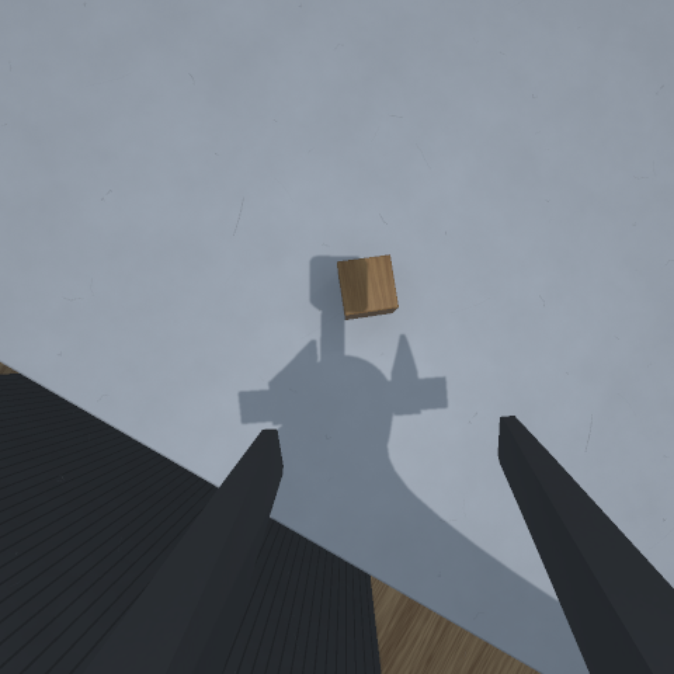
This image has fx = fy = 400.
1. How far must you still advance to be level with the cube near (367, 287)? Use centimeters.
Estimated 19.9 cm.
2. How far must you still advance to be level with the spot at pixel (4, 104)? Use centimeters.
Estimated 27.5 cm.
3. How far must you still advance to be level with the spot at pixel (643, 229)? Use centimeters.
Estimated 27.7 cm.
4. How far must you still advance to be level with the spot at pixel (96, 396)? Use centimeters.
Estimated 18.9 cm.
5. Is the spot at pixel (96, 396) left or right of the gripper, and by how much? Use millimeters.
Roughly 220 mm to the left for the spot at pixel (96, 396).
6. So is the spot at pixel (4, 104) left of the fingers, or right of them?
Left, I think.
